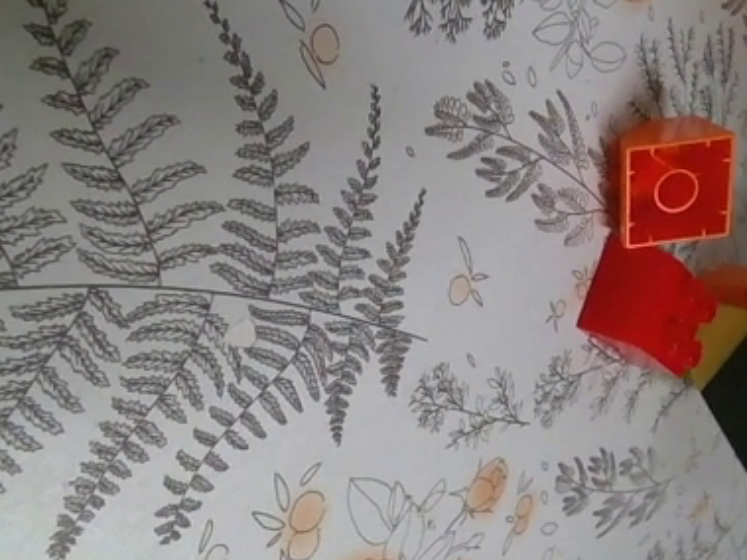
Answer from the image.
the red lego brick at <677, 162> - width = 3 cm
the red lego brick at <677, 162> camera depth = 23 cm
